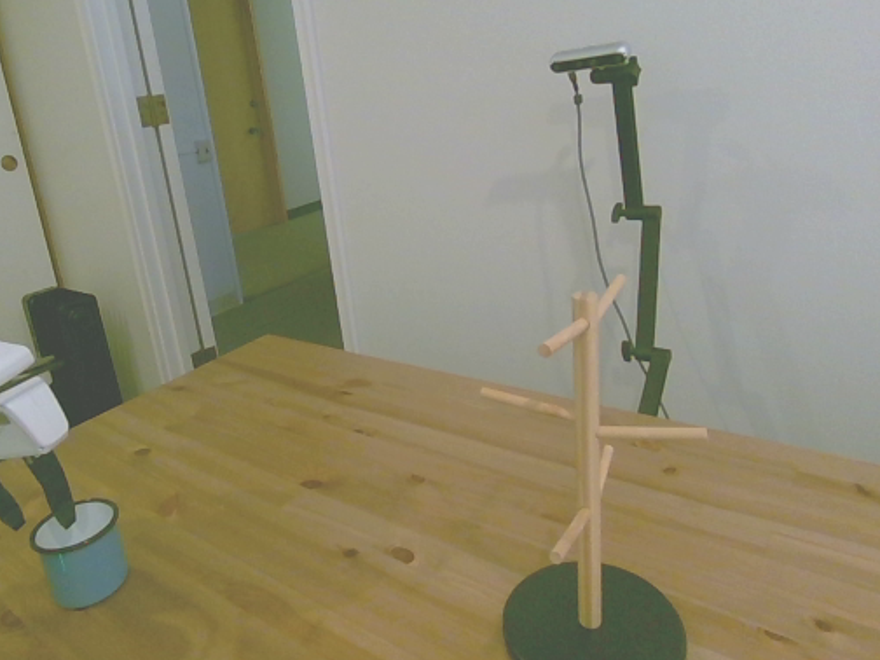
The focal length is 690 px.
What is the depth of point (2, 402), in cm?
66.4
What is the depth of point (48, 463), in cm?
72.0
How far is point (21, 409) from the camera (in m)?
0.668
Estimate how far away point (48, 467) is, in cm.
71.9
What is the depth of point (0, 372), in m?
0.667
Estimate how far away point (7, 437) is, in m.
0.694
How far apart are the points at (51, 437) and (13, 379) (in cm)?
6.9
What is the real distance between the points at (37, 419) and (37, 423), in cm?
0.3
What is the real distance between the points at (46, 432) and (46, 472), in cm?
6.4
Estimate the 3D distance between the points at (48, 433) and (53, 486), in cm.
7.9
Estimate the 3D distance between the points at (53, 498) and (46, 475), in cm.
2.7
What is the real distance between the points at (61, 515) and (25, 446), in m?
0.097
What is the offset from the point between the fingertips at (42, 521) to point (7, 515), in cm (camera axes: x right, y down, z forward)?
-4.3, -0.3, 0.8
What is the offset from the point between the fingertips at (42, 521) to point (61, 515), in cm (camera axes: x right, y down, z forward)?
3.6, -1.8, -3.2
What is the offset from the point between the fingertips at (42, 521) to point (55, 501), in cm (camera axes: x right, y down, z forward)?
3.2, -3.5, -3.9
